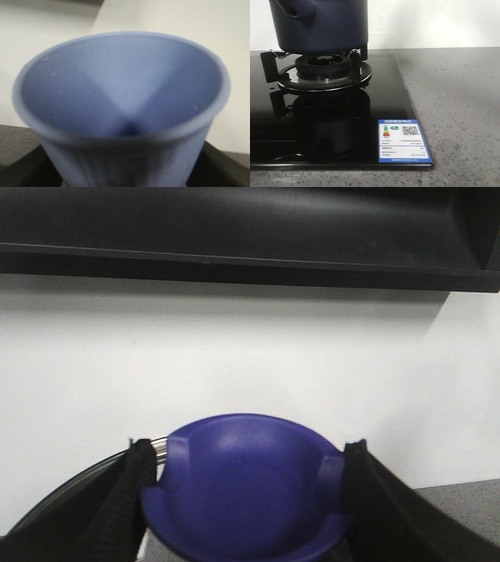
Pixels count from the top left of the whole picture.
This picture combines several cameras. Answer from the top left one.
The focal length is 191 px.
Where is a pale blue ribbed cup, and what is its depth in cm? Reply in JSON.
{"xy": [120, 113], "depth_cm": 13.6}
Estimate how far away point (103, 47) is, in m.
0.11
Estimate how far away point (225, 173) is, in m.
0.07
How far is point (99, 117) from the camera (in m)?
0.13
